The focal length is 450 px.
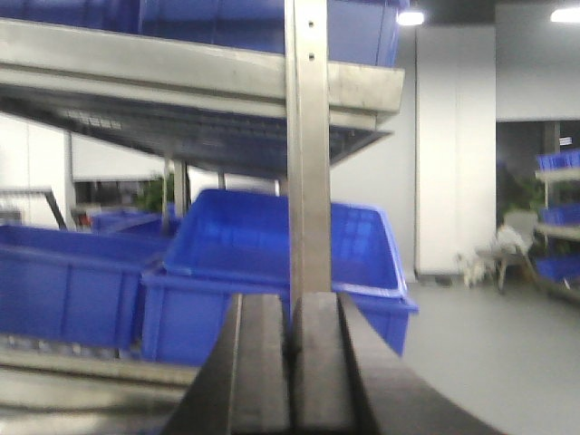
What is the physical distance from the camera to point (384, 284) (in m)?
0.88

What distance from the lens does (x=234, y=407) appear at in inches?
3.00

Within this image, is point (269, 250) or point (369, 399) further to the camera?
point (269, 250)

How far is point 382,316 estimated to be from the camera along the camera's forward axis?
2.483ft

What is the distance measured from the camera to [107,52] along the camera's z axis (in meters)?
0.66

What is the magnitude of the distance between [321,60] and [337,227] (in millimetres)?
551

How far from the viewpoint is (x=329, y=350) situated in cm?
9.5

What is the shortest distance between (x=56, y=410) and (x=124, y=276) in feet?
0.79

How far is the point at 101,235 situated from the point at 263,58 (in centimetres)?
73.0

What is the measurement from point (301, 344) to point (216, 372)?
0.02 meters

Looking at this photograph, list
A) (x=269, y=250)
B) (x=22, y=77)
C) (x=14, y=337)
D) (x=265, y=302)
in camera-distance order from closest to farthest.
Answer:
(x=265, y=302) → (x=22, y=77) → (x=14, y=337) → (x=269, y=250)

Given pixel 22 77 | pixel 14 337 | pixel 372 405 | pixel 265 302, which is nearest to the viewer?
pixel 372 405

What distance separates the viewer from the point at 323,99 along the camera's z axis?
0.66 m

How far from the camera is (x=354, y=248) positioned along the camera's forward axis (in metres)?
1.13

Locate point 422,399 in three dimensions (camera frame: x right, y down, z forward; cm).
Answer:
(2.1, 3.1, 7.2)

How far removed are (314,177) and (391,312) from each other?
26.4 centimetres

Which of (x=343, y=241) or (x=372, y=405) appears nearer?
(x=372, y=405)

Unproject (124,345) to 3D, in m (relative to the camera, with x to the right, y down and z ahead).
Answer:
(-0.313, 0.272, 0.858)

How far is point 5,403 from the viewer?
0.70 meters

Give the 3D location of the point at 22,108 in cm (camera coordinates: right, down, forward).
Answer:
(-48.1, -17.0, 81.6)

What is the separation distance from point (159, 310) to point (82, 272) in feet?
0.65

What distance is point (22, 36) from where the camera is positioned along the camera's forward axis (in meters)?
0.62

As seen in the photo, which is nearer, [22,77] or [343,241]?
[22,77]
